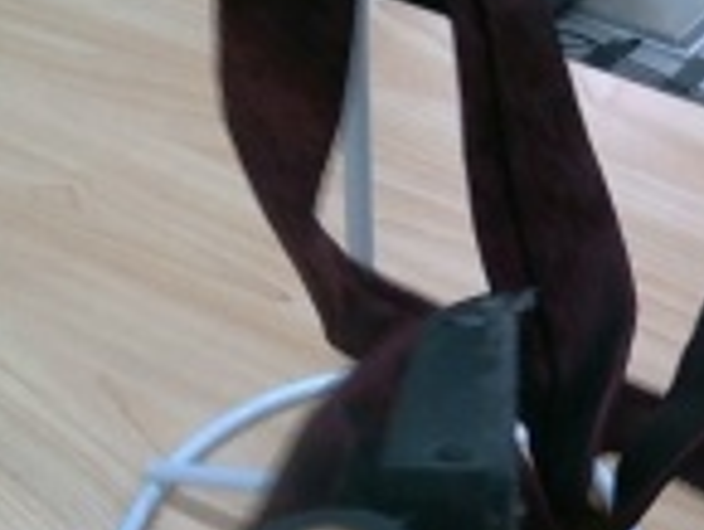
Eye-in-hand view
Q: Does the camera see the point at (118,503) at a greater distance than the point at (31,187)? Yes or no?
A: no
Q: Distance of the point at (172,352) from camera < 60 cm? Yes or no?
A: yes
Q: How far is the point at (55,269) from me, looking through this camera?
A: about 37.5 cm
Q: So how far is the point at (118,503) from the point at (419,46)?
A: about 25.2 cm
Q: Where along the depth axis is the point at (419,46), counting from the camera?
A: about 46.8 cm
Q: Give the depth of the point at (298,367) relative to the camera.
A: about 32.7 cm
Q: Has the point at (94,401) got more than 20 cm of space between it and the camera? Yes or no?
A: yes
